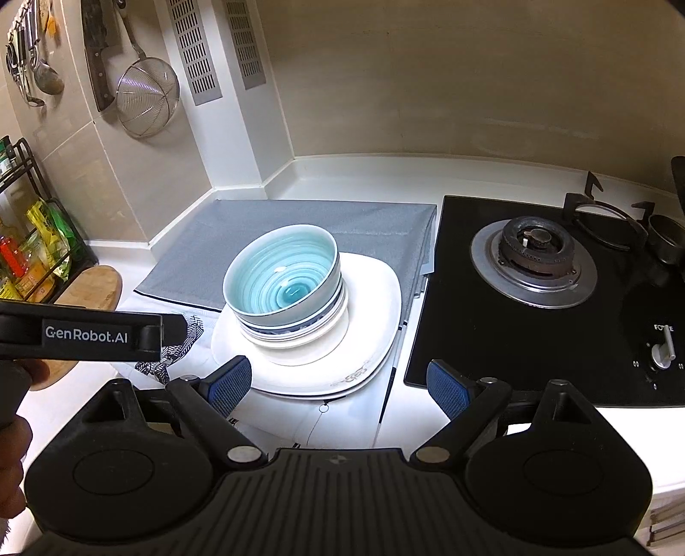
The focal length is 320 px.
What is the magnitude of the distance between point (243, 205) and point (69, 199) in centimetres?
46.0

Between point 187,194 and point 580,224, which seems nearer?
point 580,224

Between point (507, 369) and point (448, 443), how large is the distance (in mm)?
276

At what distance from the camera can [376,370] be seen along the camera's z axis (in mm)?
292

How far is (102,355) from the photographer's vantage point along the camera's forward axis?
9.6cm

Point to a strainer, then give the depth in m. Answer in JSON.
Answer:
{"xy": [146, 99], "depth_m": 0.399}

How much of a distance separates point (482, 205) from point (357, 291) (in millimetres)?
324

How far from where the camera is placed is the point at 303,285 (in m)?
0.333

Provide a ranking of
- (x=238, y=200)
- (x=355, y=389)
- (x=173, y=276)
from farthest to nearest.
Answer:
(x=238, y=200) → (x=173, y=276) → (x=355, y=389)

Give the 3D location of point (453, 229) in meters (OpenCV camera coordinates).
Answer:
(0.182, -0.092, 0.482)

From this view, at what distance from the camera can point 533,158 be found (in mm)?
533

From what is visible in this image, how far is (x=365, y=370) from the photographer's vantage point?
11.19 inches

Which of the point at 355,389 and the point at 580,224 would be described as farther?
the point at 580,224

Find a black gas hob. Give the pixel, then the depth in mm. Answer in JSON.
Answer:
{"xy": [535, 265], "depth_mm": 351}

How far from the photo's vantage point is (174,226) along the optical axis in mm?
568

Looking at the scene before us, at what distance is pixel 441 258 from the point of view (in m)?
0.434

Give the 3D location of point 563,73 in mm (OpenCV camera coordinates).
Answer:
(420, -399, 385)

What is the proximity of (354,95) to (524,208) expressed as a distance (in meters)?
0.397

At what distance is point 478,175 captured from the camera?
587mm
